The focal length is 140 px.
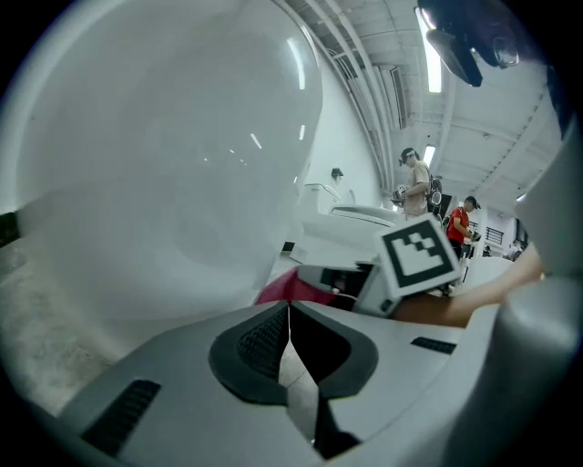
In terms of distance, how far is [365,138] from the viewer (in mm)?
2182

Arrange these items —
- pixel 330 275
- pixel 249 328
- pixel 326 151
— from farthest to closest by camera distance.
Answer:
1. pixel 326 151
2. pixel 330 275
3. pixel 249 328

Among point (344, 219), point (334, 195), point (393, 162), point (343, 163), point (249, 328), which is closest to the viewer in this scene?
point (249, 328)

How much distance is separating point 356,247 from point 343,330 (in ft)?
2.587

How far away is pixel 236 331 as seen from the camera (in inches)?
2.51

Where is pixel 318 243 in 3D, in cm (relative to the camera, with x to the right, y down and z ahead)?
(20.9, 6.7, 92.7)

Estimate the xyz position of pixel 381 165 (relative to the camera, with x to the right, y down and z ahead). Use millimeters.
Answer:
(2396, -1763, 2919)

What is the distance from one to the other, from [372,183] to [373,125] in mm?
1417

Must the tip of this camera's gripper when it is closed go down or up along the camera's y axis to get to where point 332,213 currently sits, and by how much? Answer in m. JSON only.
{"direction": "up", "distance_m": 0.179}

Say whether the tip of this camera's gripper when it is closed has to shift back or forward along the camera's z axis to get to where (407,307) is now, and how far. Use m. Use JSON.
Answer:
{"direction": "back", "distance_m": 0.023}

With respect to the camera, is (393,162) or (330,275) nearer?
(330,275)

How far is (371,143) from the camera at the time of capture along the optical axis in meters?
2.267

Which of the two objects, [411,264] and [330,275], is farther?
[330,275]

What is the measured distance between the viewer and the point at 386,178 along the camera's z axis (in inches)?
133.39

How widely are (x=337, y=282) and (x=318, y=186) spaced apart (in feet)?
2.840

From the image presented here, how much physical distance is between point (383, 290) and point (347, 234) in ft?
2.288

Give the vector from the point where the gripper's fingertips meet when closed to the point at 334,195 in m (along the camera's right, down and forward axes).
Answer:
(0.373, -0.367, 0.952)

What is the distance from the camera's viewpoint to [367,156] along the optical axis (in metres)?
2.403

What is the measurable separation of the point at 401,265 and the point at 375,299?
36 millimetres

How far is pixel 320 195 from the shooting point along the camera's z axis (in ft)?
3.007

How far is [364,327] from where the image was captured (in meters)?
0.063

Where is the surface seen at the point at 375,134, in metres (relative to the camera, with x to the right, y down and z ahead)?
(1.742, -1.977, 2.098)

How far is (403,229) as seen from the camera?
104 mm

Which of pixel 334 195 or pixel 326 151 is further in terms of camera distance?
pixel 326 151

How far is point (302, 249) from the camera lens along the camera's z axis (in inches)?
40.15

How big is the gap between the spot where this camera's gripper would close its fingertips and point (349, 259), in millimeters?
791

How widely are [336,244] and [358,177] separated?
198.8 cm
